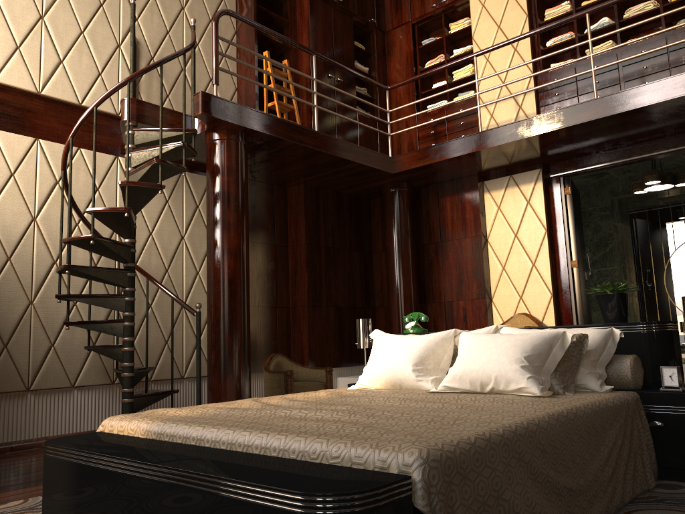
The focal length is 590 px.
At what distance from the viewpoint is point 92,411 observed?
4.31 metres

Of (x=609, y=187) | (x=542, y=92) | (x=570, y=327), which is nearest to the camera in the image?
(x=570, y=327)

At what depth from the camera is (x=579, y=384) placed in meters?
2.50

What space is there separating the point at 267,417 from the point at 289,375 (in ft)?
8.88

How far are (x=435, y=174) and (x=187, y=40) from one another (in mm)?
2606

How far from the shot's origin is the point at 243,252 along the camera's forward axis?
4.31 meters

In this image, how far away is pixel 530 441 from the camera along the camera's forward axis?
165cm

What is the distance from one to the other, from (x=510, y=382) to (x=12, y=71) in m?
3.92

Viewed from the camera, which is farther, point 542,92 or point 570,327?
point 542,92

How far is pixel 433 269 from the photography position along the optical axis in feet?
19.9

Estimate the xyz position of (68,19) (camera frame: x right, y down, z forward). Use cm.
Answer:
(-209, -181, 452)

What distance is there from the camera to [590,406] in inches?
81.1

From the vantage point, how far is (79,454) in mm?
1786

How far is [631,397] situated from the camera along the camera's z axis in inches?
93.9

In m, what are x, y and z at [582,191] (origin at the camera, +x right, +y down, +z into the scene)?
(2.76, -0.75, 6.80)

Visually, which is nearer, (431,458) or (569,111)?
(431,458)

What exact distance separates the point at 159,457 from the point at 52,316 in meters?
2.98

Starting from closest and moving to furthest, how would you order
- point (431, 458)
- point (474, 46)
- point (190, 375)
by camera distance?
point (431, 458), point (190, 375), point (474, 46)

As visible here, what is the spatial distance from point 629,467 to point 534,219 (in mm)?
3534

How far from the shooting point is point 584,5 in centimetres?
548

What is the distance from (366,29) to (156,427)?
19.1 ft

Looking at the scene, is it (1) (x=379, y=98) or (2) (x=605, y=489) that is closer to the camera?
(2) (x=605, y=489)

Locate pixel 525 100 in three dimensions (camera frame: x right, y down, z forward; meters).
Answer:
(1.74, -1.49, 5.64)
